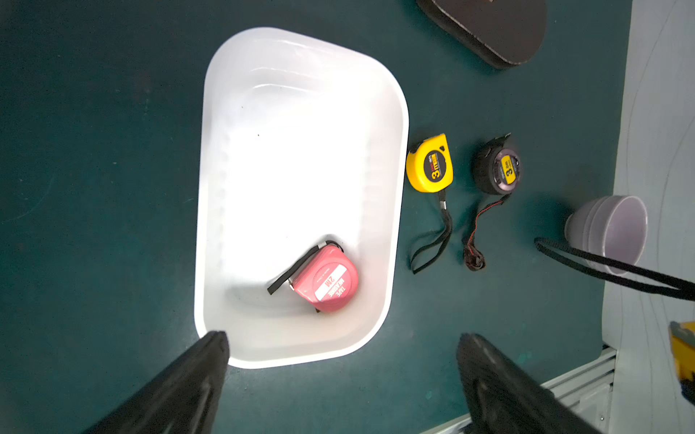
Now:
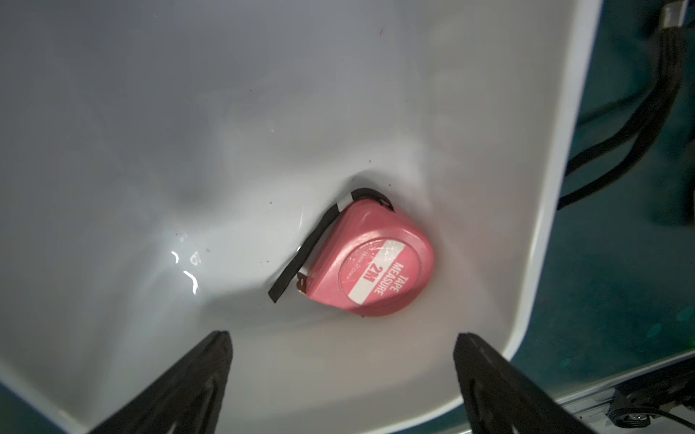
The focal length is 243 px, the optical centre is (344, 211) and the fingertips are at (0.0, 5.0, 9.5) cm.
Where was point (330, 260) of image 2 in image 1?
[311, 270]
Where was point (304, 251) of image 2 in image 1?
[294, 267]
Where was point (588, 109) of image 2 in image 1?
[422, 231]
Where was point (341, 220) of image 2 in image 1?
[319, 252]
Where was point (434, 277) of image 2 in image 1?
[357, 291]
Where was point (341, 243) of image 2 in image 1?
[317, 262]
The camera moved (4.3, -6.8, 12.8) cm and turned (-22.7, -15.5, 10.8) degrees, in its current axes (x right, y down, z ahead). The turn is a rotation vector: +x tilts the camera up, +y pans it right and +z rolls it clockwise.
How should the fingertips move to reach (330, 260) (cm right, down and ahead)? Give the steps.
Match in image 1: (311, 270)
Lens distortion: small
With the camera's turn undone = (311, 270) rotated by (22.7, 15.5, -10.8) degrees = (380, 171)
Parallax in y = 171 - 260 = -89 px
Pixels from centre = 171 - 211 = -40 px
Depth = (focal length × move down - pixels from centre × move ahead) / parallax = (243 × (-6.8) - (-40) × 12.8) / (-89) = (-1652.4 - (-512)) / (-89) = -1140.4 / (-89) = 12.8 cm
Right of the camera ≈ -0.7 cm
Down from the camera ≈ 2.4 cm
From the fingertips = (right, down, depth) - fingertips = (-0.7, 2.4, 12.8) - (0.0, 5.0, 9.5) = (-0.7, -2.6, 3.3) cm
Between the fingers? no
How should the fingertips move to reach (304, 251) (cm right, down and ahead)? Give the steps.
Match in image 1: (294, 267)
Lens distortion: small
With the camera's turn undone = (294, 267) rotated by (22.7, 15.5, -10.8) degrees = (363, 171)
Parallax in y = 171 - 251 = -80 px
Pixels from centre = 171 - 211 = -40 px
Depth = (focal length × move down - pixels from centre × move ahead) / parallax = (243 × (-6.8) - (-40) × 12.8) / (-80) = (-1652.4 - (-512)) / (-80) = -1140.4 / (-80) = 14.3 cm
Right of the camera = (x - centre x) × depth / focal length = (304 - 344) × 14.3 / 243 = -2.4 cm
Down from the camera = (y - centre y) × depth / focal length = (251 - 211) × 14.3 / 243 = 2.4 cm
From the fingertips = (right, down, depth) - fingertips = (-2.4, 2.4, 14.3) - (0.0, 5.0, 9.5) = (-2.4, -2.6, 4.8) cm
Between the fingers? no
